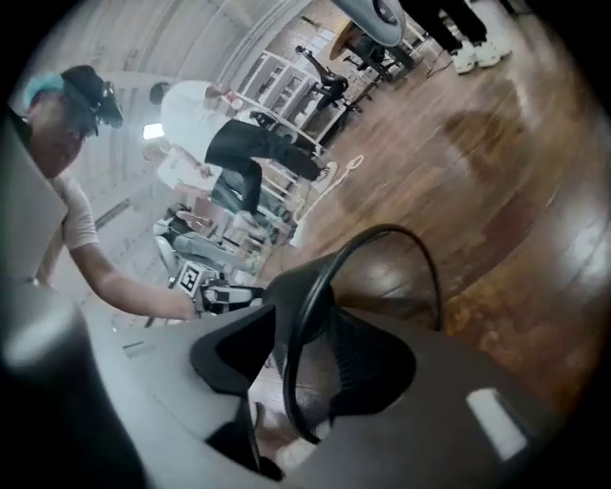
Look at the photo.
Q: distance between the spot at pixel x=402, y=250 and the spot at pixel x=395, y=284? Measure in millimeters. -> around 77 mm
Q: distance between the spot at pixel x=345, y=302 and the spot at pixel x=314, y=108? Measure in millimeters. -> around 2776 mm
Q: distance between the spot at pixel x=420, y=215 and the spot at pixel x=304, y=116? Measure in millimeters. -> around 2673 mm
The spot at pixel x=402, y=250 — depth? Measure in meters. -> around 0.28 m
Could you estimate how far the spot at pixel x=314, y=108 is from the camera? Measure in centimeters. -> around 185 cm
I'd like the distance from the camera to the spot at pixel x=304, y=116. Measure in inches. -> around 77 in
